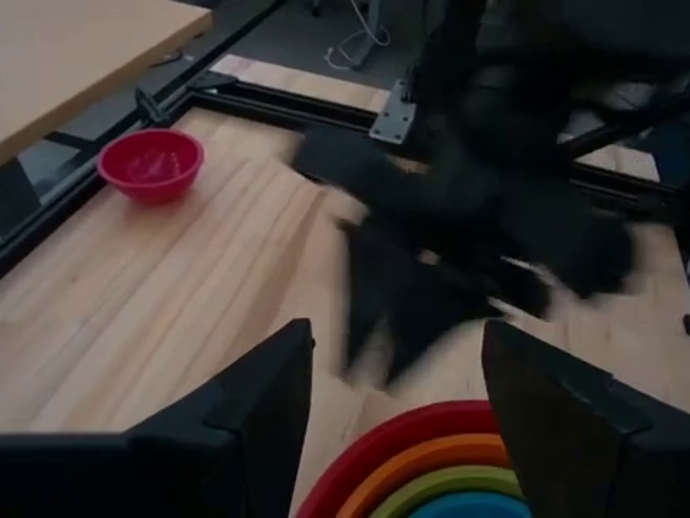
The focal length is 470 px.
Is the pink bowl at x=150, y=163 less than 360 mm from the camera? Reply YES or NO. NO
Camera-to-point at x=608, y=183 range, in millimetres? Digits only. 640
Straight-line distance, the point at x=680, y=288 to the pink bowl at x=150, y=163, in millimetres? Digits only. 671
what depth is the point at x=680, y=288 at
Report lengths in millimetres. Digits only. 530
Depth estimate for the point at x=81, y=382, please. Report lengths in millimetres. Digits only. 410
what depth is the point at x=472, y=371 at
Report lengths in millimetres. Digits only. 438
